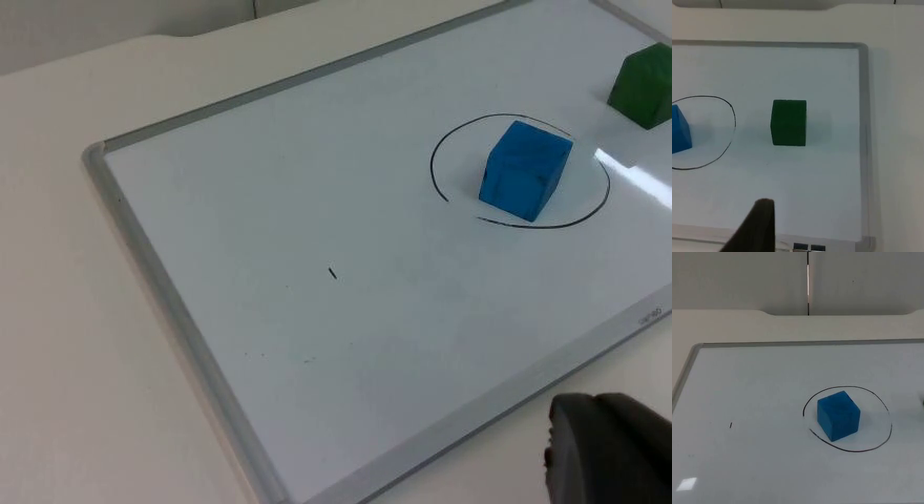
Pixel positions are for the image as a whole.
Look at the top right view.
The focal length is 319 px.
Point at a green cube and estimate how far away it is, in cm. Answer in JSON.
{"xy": [789, 122], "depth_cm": 43.1}
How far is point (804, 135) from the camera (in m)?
0.445
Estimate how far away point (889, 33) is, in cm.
61.5
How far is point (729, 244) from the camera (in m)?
0.085
